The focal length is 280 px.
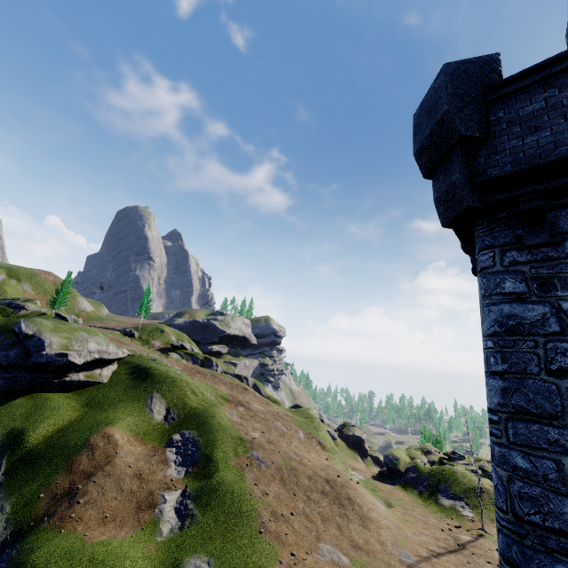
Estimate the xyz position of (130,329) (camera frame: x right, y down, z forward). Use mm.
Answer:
(-32057, 9571, 59469)

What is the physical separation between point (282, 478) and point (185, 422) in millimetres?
12213

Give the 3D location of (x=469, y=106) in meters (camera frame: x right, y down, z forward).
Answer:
(3.60, -3.44, 5.52)

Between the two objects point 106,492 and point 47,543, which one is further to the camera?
point 106,492

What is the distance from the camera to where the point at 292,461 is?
25953 mm

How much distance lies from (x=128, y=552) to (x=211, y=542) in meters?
4.55

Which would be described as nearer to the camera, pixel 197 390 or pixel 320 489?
pixel 320 489

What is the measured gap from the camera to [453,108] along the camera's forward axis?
216 inches

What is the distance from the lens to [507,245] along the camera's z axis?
5.12 metres

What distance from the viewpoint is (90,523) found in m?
17.9

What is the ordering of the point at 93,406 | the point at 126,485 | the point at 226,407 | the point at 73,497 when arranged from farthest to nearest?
the point at 226,407 > the point at 93,406 > the point at 126,485 > the point at 73,497

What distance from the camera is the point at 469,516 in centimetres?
2520

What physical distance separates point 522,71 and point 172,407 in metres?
35.9

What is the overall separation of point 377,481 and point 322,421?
749 inches

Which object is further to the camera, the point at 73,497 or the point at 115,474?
the point at 115,474

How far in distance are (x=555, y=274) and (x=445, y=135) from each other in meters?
3.26

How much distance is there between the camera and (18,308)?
43531mm

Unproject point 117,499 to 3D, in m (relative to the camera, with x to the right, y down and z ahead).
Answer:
(-11.74, 15.18, 20.03)

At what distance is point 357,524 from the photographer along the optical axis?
2020 centimetres

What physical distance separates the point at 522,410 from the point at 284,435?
30756 millimetres

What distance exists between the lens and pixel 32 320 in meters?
30.6

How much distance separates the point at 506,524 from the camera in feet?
14.0

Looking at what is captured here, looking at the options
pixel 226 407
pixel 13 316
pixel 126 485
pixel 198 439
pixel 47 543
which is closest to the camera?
pixel 47 543
